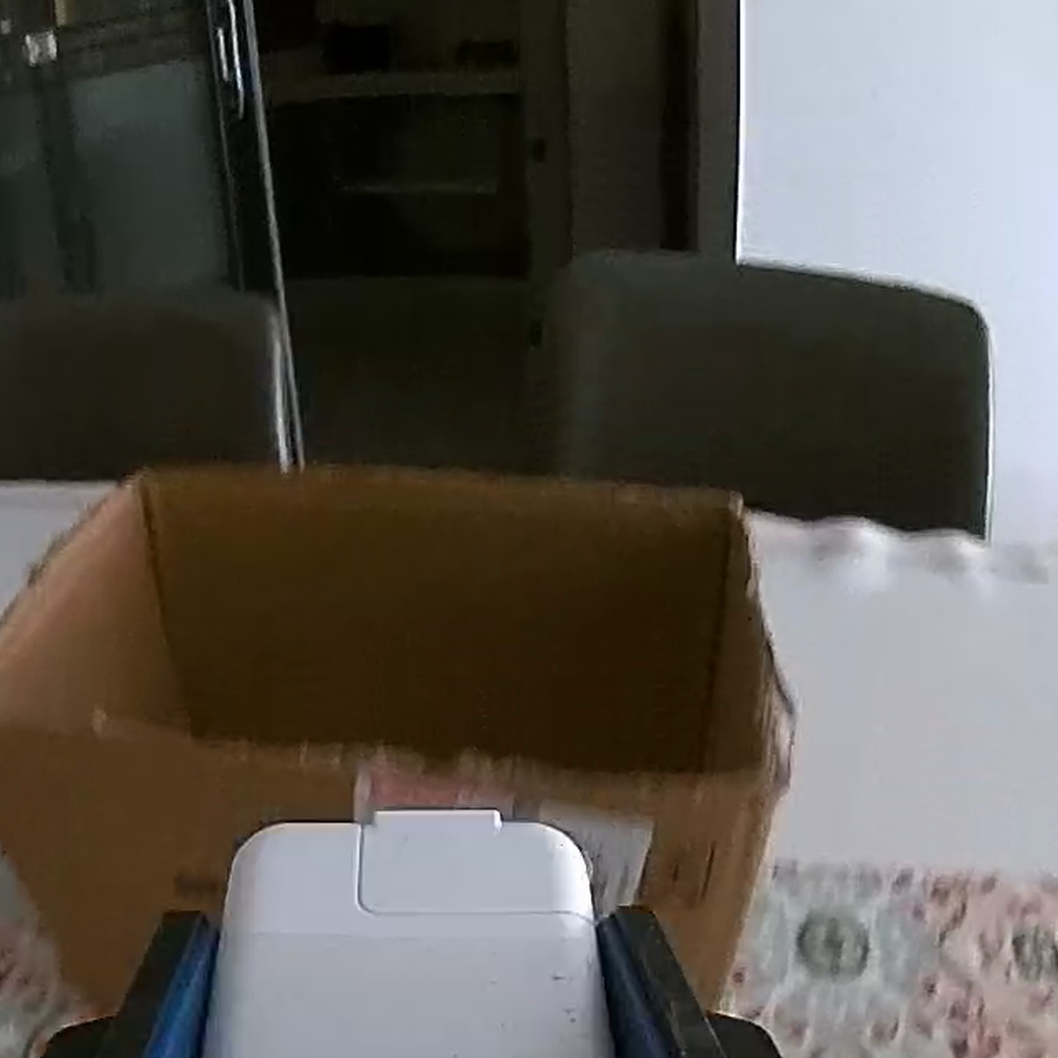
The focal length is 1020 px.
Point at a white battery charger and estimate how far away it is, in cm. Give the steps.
Position in the image: (404, 1017)
Edges: (209, 1013), (605, 1013)
Size in the image = 605 - 209 = 396 px
Physical size: about 4.1 cm
Distance from the camera = focal length * physical size / size in the image = 1020 * 4.1 / 396 = 10.6 cm
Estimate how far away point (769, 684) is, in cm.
25.9
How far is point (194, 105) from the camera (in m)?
1.425
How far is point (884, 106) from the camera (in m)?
1.101
